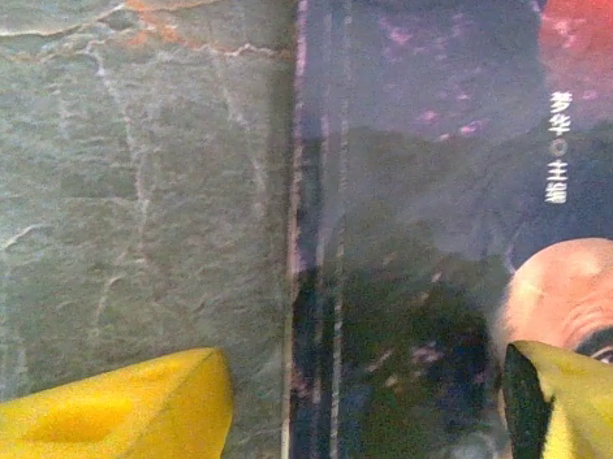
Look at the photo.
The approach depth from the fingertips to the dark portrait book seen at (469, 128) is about 0.025m.
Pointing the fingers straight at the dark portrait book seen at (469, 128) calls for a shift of 0.020m right and 0.038m up.
